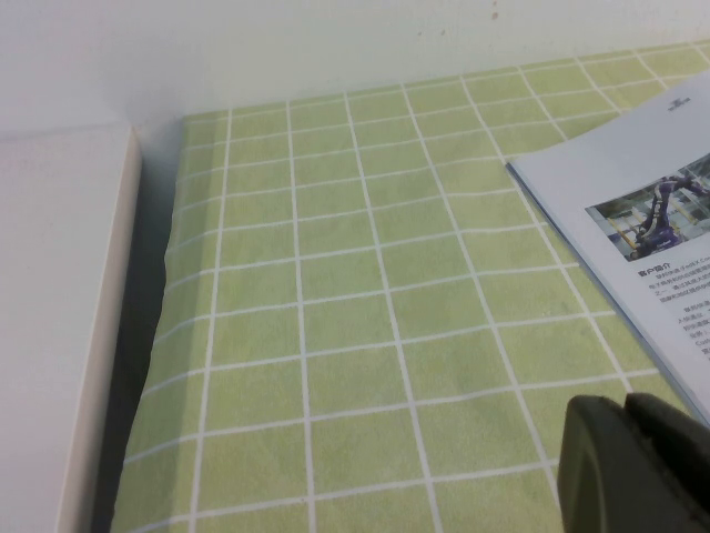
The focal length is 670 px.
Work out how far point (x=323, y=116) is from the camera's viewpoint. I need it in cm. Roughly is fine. Roughly 56 centimeters.
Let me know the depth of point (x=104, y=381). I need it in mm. Roughly 370 millimeters.
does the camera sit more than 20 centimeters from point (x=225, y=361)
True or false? True.
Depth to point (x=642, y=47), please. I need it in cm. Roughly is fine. Roughly 59 centimeters.
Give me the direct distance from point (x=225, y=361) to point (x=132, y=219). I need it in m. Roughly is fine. Roughly 0.21 meters.
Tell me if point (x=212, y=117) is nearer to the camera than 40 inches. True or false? True.
